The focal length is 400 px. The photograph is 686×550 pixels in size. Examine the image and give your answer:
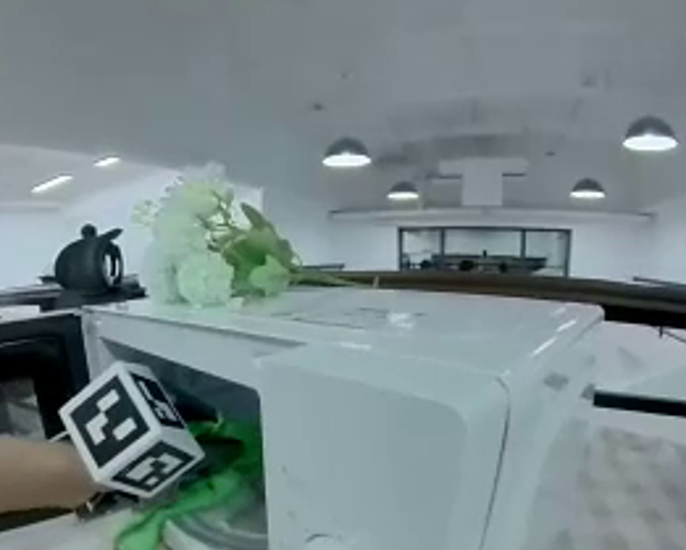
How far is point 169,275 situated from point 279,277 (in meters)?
0.109

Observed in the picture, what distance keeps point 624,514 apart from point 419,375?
19.81 inches

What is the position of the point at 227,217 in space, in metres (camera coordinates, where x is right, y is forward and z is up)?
(-0.100, 0.346, 0.053)

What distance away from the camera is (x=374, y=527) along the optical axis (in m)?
0.108

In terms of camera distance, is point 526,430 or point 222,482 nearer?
point 526,430

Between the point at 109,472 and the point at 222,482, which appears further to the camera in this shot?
the point at 222,482

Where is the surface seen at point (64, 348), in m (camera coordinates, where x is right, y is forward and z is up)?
(-0.302, 0.362, -0.067)

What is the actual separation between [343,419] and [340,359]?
0.025m

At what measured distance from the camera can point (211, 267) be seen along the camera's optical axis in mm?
305

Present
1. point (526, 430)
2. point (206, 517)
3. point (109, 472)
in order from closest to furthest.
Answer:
point (526, 430), point (109, 472), point (206, 517)

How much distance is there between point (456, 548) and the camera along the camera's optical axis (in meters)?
0.096

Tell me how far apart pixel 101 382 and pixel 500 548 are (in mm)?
263

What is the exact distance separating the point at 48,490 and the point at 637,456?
801mm

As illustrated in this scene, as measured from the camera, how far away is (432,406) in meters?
0.097

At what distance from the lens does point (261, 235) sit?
376mm

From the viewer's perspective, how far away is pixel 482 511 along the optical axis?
0.345 feet

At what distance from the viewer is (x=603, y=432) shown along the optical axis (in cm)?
64.3

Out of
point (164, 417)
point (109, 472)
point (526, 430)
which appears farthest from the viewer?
point (164, 417)

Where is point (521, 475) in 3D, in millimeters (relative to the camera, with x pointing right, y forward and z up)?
(68, 128, -68)

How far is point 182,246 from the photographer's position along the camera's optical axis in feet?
1.026

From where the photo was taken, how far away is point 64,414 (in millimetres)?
229

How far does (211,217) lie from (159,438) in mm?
188

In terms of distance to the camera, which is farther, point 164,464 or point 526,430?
point 164,464
